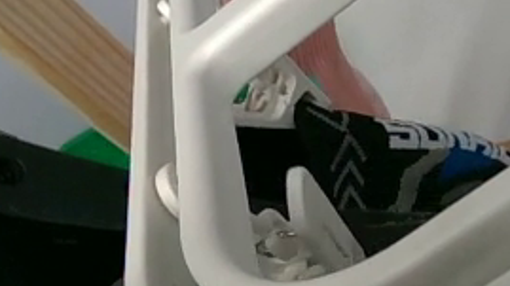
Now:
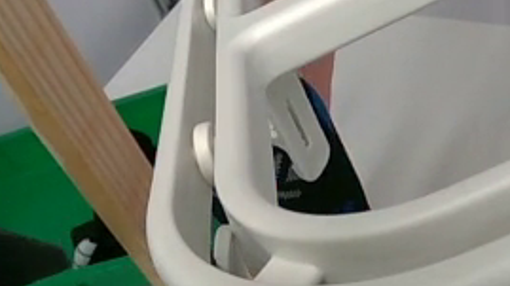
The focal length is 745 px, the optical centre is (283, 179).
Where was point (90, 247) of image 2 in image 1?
hidden
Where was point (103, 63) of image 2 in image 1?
hidden
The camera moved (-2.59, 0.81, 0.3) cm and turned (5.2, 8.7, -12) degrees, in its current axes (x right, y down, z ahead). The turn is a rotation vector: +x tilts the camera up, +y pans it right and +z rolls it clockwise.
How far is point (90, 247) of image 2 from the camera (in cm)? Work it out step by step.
In image 1: hidden, so can't triangulate
Depth: about 76.7 cm
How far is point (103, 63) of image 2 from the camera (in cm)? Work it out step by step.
In image 1: hidden, so can't triangulate
Depth: about 107.1 cm
